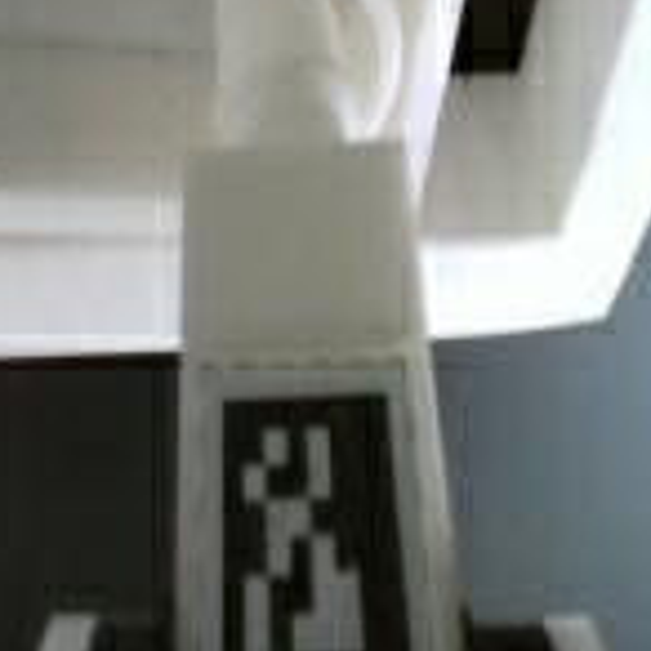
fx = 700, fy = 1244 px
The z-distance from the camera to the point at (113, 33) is 15 centimeters.
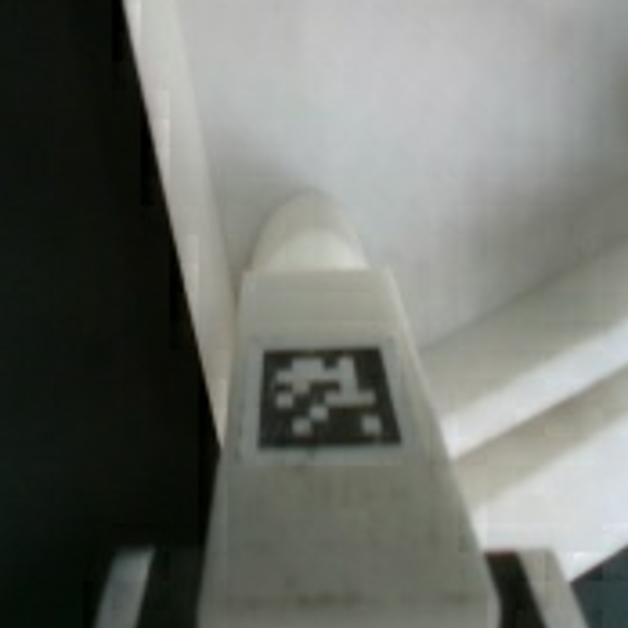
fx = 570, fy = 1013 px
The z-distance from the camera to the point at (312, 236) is 14 centimeters.
